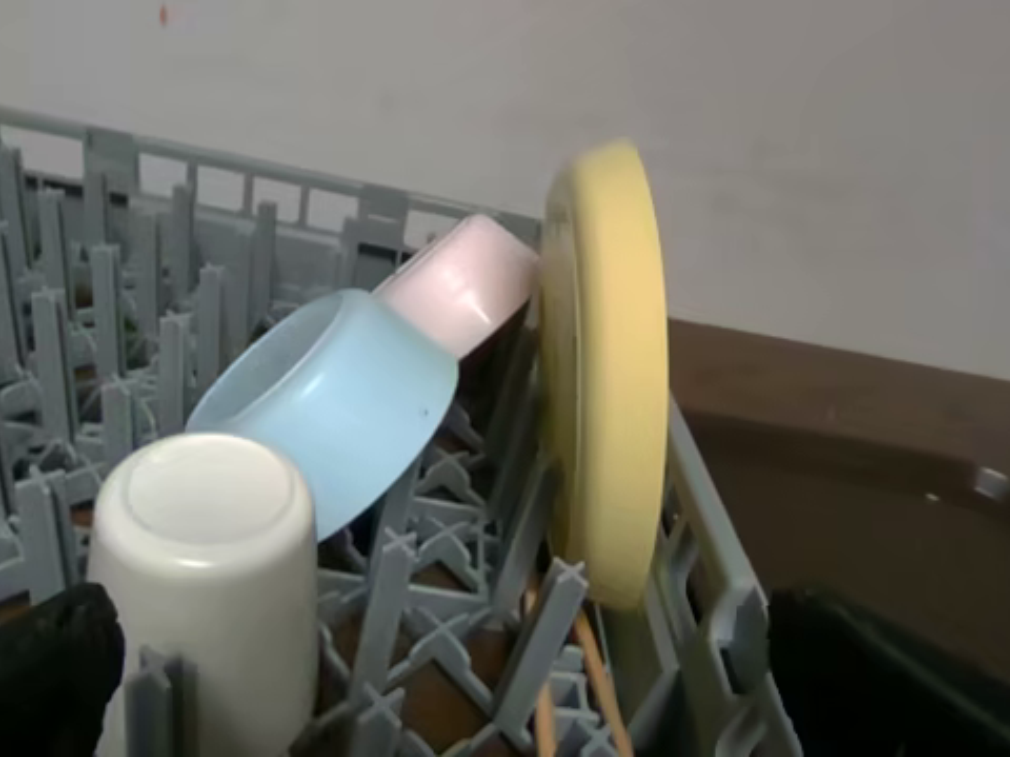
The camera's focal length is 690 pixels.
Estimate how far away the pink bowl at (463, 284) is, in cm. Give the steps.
Physical size ≈ 5.5 cm
Edge pixels: (428, 247), (504, 323)
Size in pixels = sqrt((504 - 428)^2 + (323 - 247)^2) = 107 px
Distance = focal length * physical size / size in pixels = 690 * 5.5 / 107 = 35.5 cm
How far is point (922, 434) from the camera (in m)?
0.53
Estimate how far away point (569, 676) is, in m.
0.25
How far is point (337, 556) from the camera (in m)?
0.30
